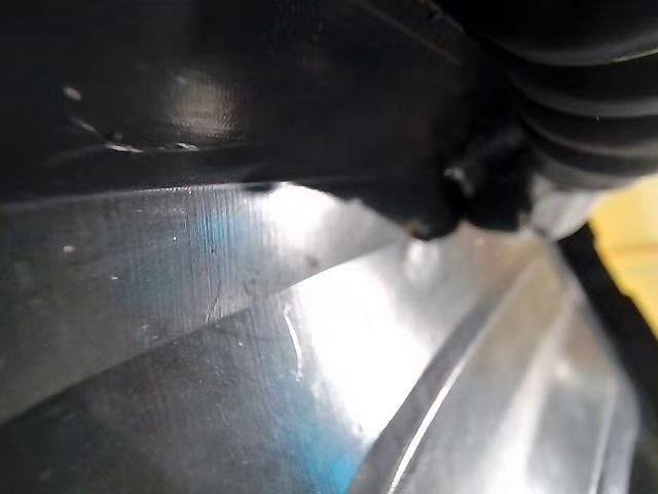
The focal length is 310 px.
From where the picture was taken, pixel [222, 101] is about 2.1 inches away.
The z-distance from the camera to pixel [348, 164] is 4.0 inches.
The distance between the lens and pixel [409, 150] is 4.3 inches.
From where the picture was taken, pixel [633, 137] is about 2.4 inches away.
